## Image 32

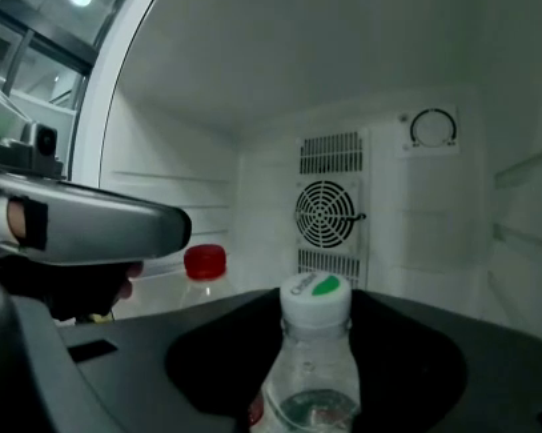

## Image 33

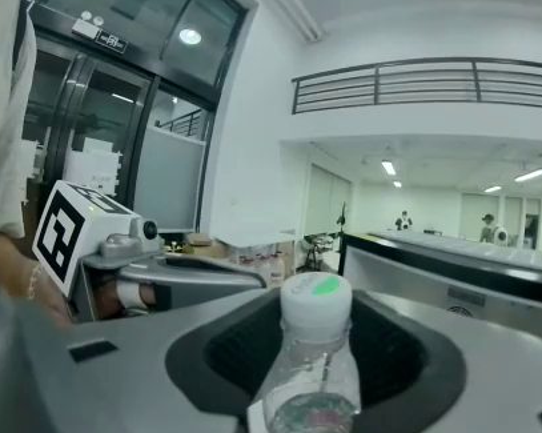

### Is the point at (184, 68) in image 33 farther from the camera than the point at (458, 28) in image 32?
Yes

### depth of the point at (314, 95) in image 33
About 313.8 cm

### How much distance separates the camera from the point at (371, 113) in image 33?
About 237.6 cm

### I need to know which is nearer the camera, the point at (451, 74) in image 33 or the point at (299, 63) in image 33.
The point at (451, 74) in image 33

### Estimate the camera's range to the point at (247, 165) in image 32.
About 33.4 cm

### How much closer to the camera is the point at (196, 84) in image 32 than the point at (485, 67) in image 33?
110.4 cm

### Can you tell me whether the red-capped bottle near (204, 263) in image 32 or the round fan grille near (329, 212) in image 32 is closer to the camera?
The red-capped bottle

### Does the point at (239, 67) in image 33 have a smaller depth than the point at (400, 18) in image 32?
No

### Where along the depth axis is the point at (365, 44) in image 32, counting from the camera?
About 10.0 cm

